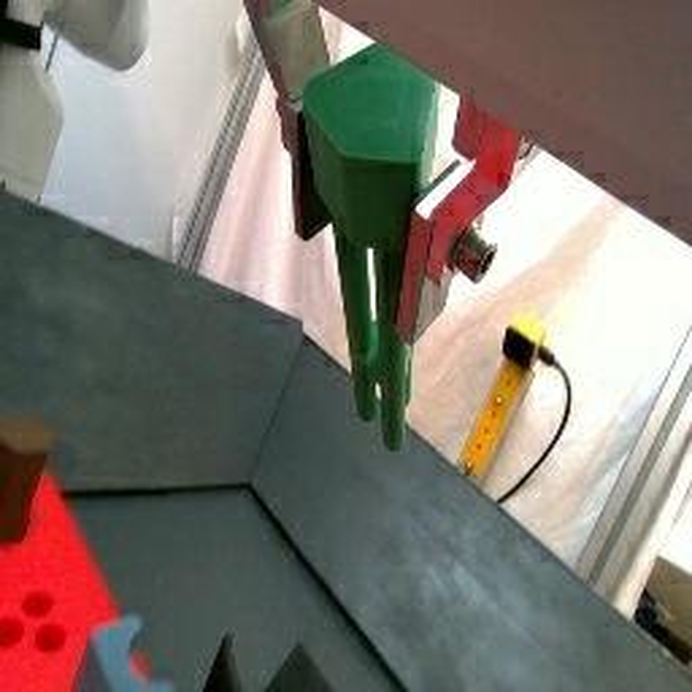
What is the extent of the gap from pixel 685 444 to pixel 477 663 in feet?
1.01

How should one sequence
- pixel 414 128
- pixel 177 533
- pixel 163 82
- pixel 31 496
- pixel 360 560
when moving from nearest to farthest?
pixel 414 128 → pixel 31 496 → pixel 177 533 → pixel 360 560 → pixel 163 82

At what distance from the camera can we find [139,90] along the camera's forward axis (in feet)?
2.98

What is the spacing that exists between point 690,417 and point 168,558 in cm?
58.2

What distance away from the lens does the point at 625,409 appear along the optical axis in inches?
21.30

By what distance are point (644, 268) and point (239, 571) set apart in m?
0.58

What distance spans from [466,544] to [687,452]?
0.873 ft

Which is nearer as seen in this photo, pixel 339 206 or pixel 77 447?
pixel 339 206

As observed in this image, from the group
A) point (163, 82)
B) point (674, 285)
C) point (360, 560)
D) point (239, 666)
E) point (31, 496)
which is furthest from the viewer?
point (163, 82)

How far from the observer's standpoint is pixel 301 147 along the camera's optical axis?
139mm

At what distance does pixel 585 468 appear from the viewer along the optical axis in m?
0.56

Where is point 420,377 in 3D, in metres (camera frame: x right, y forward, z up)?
(0.133, 0.685, -0.034)

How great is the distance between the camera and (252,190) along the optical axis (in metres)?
0.98

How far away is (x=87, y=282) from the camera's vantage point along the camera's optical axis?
16.92 inches

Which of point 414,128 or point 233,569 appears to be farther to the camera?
point 233,569

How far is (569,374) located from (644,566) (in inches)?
7.56

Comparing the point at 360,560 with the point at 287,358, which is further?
the point at 287,358

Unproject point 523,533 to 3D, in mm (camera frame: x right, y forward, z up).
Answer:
(221, 501, -166)

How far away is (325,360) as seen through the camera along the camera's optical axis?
0.68 metres

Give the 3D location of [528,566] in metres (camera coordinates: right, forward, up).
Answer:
(0.217, 0.478, -0.186)

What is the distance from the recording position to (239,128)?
3.343 ft

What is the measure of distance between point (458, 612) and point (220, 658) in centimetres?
29.1

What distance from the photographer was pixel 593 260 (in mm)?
581
